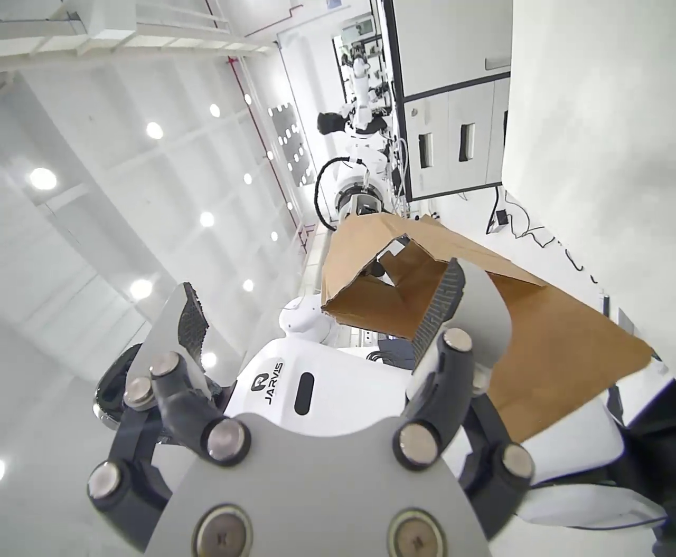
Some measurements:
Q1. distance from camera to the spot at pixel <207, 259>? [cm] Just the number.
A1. 469.3

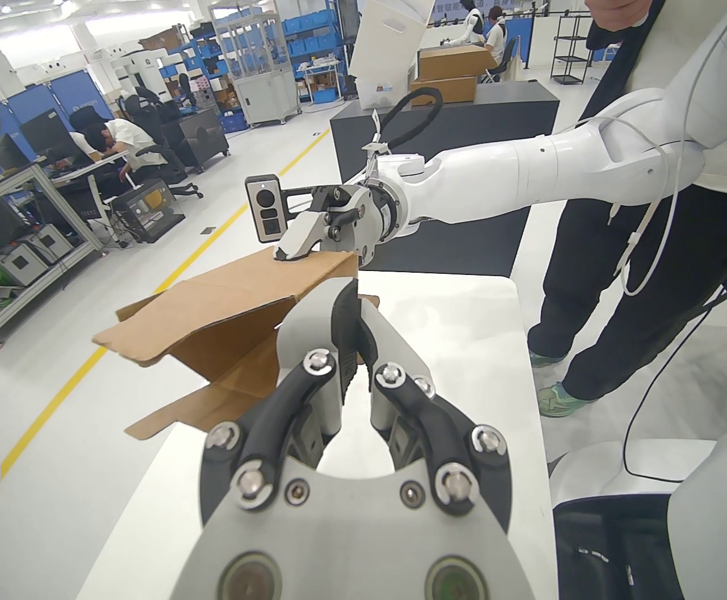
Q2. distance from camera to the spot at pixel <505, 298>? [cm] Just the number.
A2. 55.1

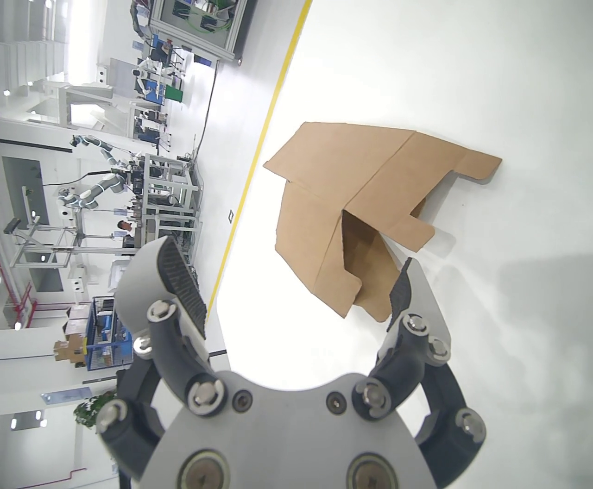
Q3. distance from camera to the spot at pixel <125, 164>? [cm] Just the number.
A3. 342.1

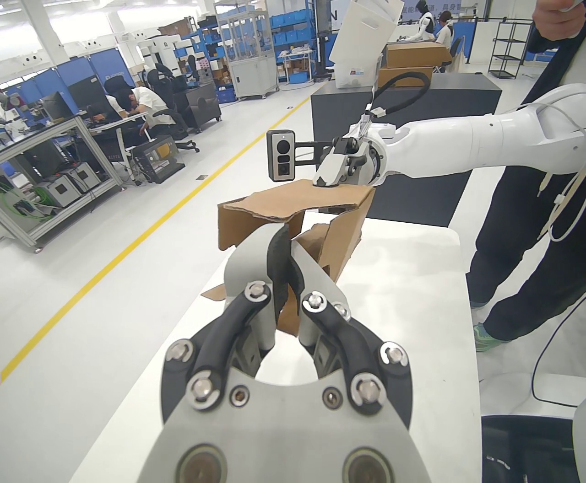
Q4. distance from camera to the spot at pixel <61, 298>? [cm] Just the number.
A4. 153.4

